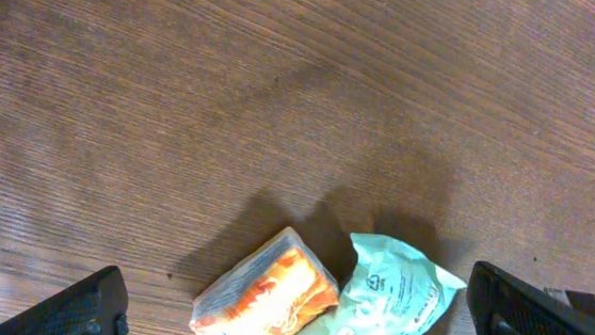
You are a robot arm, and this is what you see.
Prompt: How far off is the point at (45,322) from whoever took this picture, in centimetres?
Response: 6.7 centimetres

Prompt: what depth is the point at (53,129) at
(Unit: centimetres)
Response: 17.7 centimetres

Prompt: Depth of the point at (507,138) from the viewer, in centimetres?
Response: 23.4 centimetres

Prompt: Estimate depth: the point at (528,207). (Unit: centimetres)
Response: 24.8 centimetres

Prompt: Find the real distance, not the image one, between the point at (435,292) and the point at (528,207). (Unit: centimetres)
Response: 10.7 centimetres

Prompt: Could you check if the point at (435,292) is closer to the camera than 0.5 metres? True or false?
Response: true

